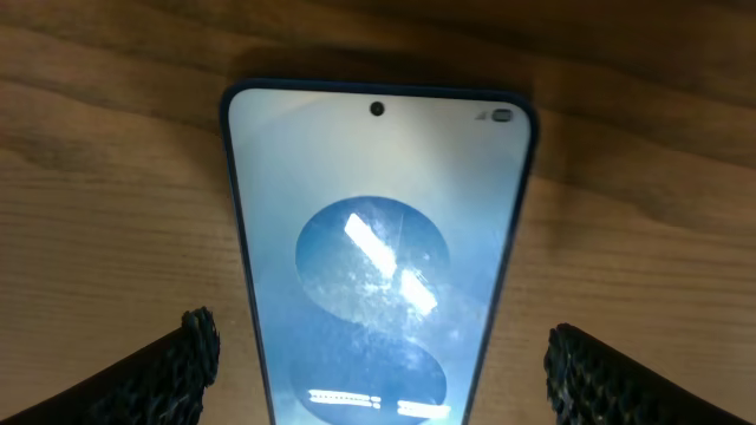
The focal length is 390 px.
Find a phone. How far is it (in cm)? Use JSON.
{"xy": [379, 169], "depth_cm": 9.7}
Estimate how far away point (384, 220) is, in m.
0.103
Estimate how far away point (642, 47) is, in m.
0.087
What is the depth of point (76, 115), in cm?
10.0
